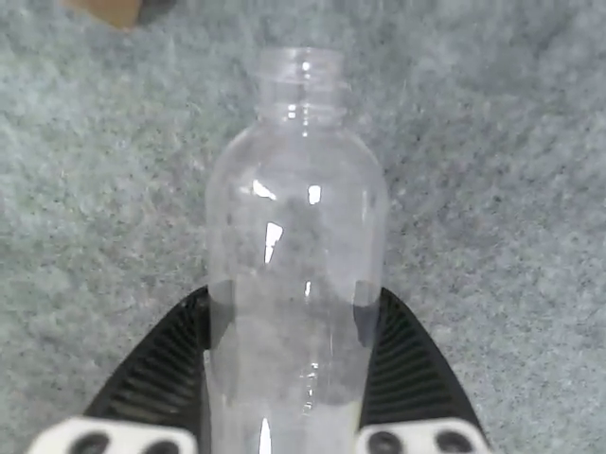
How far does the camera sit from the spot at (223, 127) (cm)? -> 14.8 centimetres
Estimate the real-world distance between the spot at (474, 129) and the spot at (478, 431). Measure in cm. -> 11.2 centimetres
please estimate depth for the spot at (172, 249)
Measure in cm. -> 15.8 centimetres
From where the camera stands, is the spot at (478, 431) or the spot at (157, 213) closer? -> the spot at (478, 431)
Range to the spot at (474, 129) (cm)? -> 15.7 centimetres
